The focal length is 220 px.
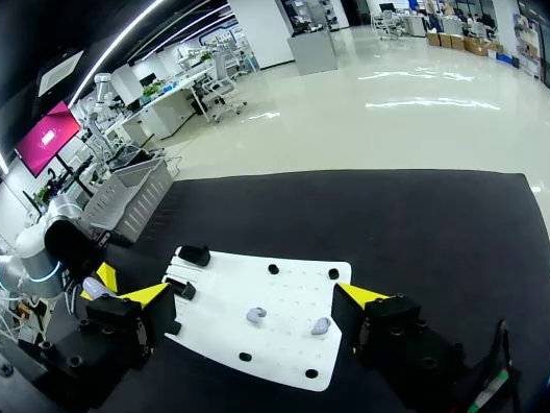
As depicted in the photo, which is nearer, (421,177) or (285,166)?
(421,177)

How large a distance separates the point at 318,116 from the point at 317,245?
2.186 metres

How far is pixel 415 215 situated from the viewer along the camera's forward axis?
0.877 ft

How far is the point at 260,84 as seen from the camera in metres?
3.775

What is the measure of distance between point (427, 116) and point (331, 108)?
3.466 ft

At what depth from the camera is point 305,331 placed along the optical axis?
219mm

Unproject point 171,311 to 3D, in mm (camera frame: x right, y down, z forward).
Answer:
(-55, 57, 100)

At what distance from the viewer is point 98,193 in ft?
1.929

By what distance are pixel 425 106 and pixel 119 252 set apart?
2591 mm

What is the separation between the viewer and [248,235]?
35.1 centimetres

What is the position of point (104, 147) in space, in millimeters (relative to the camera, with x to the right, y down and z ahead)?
(-2276, -816, 2244)

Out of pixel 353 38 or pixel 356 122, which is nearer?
pixel 356 122

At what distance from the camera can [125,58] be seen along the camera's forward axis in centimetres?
391.9

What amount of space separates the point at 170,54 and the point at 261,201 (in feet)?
21.966

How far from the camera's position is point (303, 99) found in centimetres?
262.7

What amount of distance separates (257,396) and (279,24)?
5359 millimetres

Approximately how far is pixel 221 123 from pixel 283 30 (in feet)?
9.465

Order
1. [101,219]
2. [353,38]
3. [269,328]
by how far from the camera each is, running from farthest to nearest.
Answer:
[353,38], [101,219], [269,328]

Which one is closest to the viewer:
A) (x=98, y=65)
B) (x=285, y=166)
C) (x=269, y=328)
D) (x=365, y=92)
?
(x=269, y=328)

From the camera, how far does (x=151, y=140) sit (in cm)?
390.2

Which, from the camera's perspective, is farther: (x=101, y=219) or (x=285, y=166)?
(x=285, y=166)

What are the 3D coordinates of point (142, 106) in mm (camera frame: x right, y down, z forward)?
(-2405, -1859, 3219)

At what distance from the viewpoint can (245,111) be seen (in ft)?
9.849
